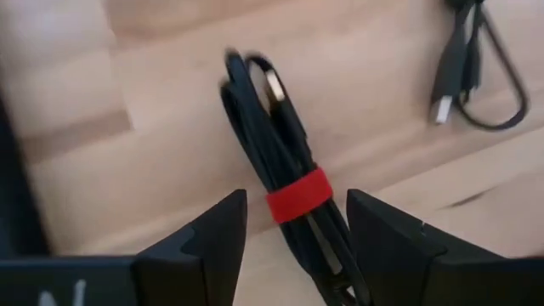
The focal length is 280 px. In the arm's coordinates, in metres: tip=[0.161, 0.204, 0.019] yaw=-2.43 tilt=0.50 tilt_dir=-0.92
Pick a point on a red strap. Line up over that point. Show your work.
Red strap: at (297, 195)
Going straight down, the gripper lands at: (296, 202)
Gap right in the picture ≈ 0.000 m
Gap up in the picture ≈ 0.004 m
Picture right, in the arm's axes = (cos(yaw), sin(yaw)) = (cos(-2.43), sin(-2.43)) = (-0.757, -0.653)
Picture up, in the arm's axes = (-sin(yaw), cos(yaw)) = (0.653, -0.757)
Move = gap right · picture right + gap up · picture up = 0.000 · (-0.757, -0.653) + 0.004 · (0.653, -0.757) = (0.003, -0.003) m
Target = tip + move = (0.161, 0.204) + (0.003, -0.003) = (0.164, 0.201) m
Length of the move = √(0.003² + (-0.003)²) = 0.004 m
Lined up before moving (within 0.02 m)? 0.004 < 0.02, so yes
